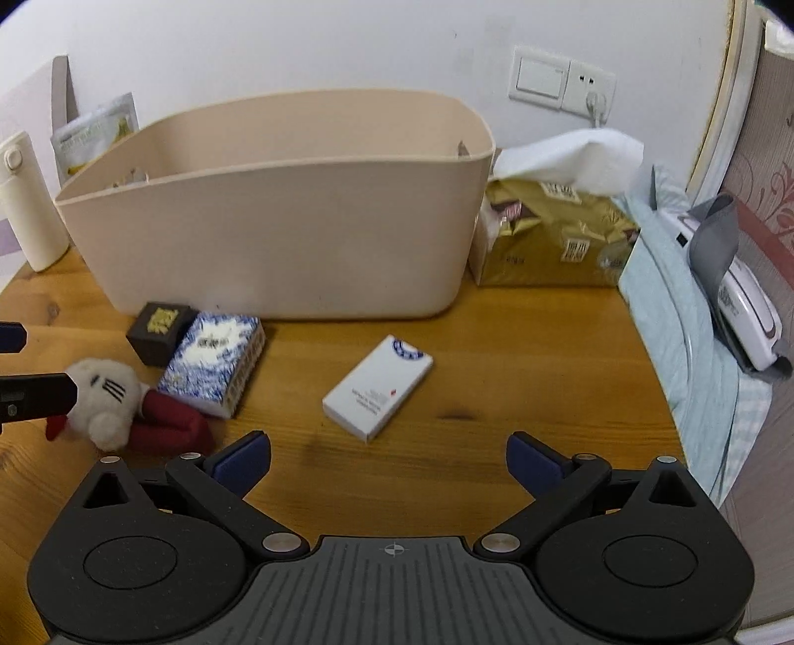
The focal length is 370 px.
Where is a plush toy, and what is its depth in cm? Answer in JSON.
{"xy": [107, 400], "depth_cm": 14.9}
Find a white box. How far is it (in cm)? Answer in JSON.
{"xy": [380, 385], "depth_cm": 19.8}
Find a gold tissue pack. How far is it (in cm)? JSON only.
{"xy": [556, 243], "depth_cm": 24.1}
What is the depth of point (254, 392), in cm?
20.8
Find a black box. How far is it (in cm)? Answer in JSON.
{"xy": [160, 330], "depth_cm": 19.6}
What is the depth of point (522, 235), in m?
0.236
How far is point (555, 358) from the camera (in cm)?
23.2
